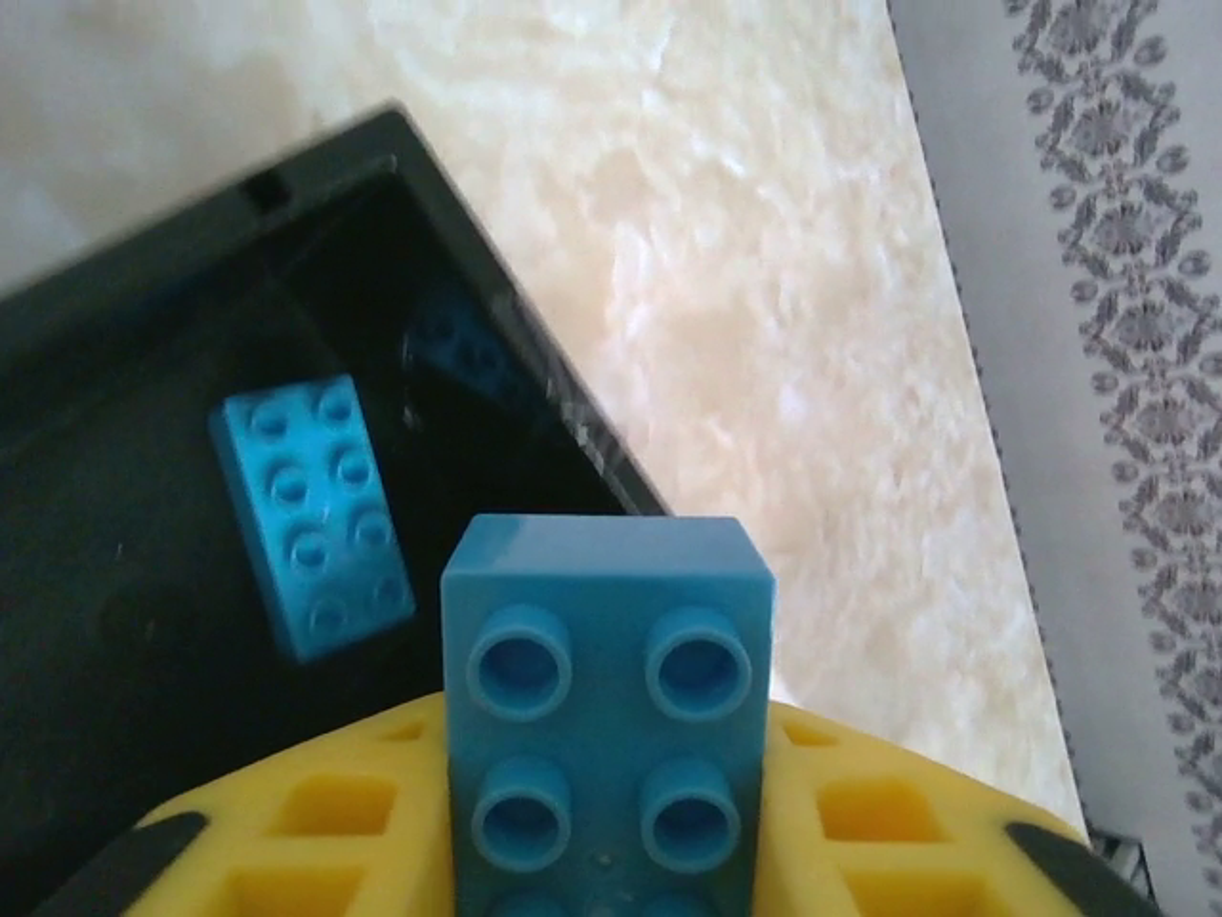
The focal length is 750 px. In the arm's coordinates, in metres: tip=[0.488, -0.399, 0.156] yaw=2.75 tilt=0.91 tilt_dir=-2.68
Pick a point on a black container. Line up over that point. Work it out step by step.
Black container: at (115, 383)
Going straight down, the gripper lands at: (276, 667)
Gap right in the picture ≈ -0.043 m
Gap up in the picture ≈ 0.067 m
Picture right, in the arm's axes = (cos(yaw), sin(yaw)) = (cos(2.75), sin(2.75)) = (-0.924, 0.382)
Picture up, in the arm's axes = (-sin(yaw), cos(yaw)) = (-0.382, -0.924)
Move = gap right * picture right + gap up * picture up = -0.043 * (-0.924, 0.382) + 0.067 * (-0.382, -0.924) = (0.014, -0.078) m
New position = tip + move = (0.488, -0.399) + (0.014, -0.078) = (0.502, -0.477) m
Length of the move = sqrt(0.014^2 + (-0.078)^2) = 0.079 m
Lined up already (within 0.02 m)? 0.079 >= 0.02, so no
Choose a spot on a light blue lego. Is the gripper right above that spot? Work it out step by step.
Light blue lego: at (608, 709)
Going straight down, the gripper lands at: (276, 667)
Gap right in the picture ≈ -0.014 m (as if seen from straight overhead; perspective puts the point's pixel right of the landing spot)
Gap up in the picture ≈ 0.006 m (as if seen from straight overhead; perspective puts the point's pixel below the landing spot)
Picture right, in the arm's axes = (cos(yaw), sin(yaw)) = (cos(2.75), sin(2.75)) = (-0.924, 0.382)
Picture up, in the arm's axes = (-sin(yaw), cos(yaw)) = (-0.382, -0.924)
Move = gap right * picture right + gap up * picture up = -0.014 * (-0.924, 0.382) + 0.006 * (-0.382, -0.924) = (0.011, -0.011) m
New position = tip + move = (0.488, -0.399) + (0.011, -0.011) = (0.499, -0.410) m
Length of the move = sqrt(0.011^2 + (-0.011)^2) = 0.016 m
Lined up (within 0.02 m)? 0.016 < 0.02, so yes
